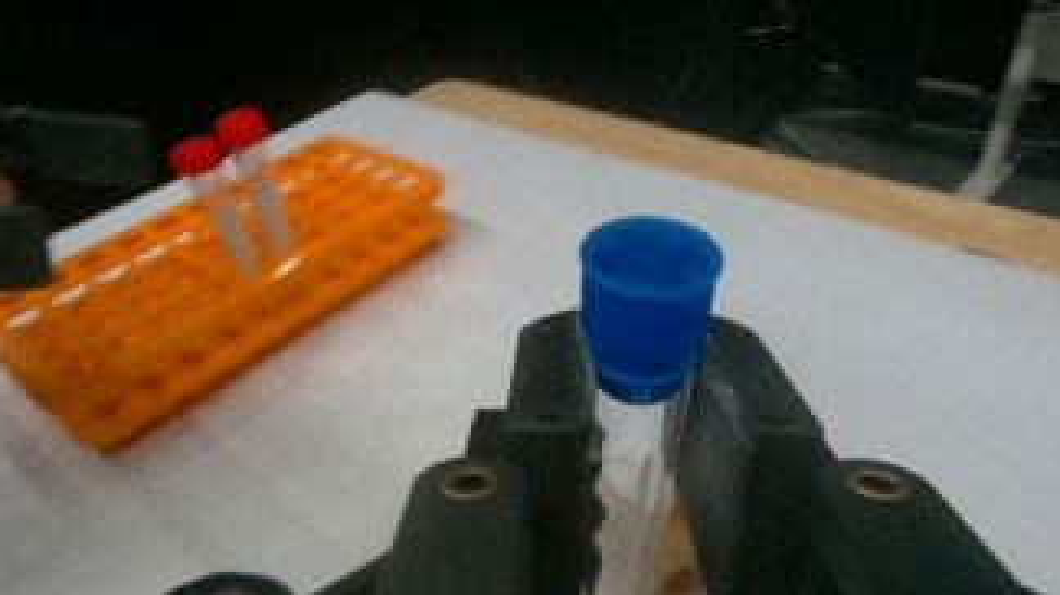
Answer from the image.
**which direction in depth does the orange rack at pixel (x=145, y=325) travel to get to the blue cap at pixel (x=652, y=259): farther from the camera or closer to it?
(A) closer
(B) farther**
(A)

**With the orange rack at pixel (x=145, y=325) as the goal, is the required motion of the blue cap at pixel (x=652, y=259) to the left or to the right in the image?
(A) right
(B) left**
(B)

